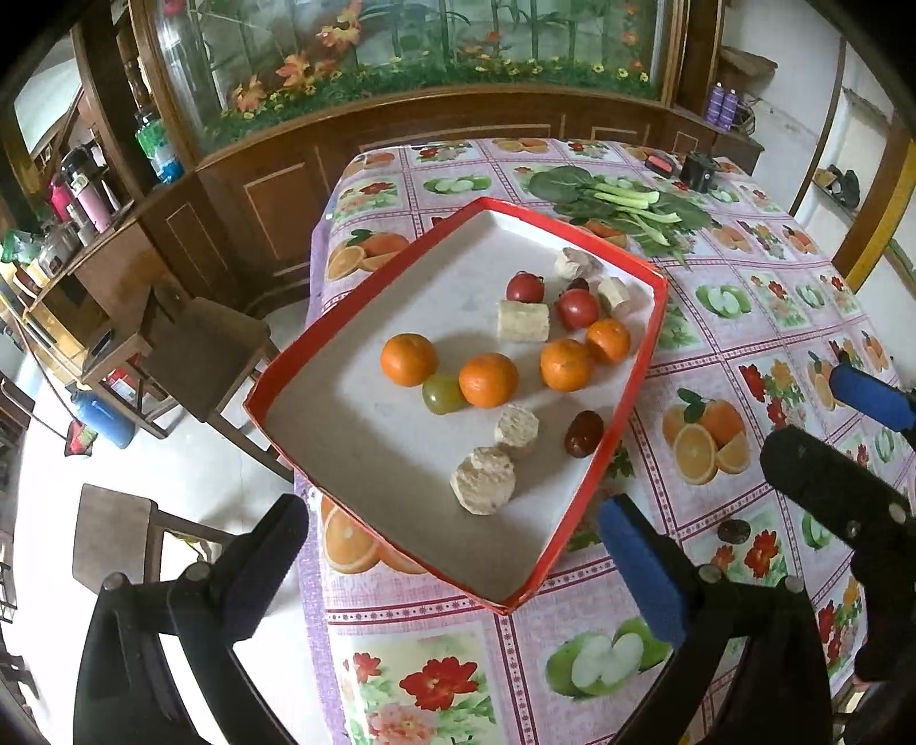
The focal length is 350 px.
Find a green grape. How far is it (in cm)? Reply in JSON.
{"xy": [443, 396], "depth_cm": 20.8}
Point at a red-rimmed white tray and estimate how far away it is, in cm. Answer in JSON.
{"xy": [364, 438], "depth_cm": 21.4}
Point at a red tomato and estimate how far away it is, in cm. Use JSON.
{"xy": [577, 306], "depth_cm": 23.8}
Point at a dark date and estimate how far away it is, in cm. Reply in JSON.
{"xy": [583, 435], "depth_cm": 19.8}
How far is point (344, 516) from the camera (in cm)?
19.4
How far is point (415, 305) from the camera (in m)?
0.272
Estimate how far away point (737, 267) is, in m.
0.308
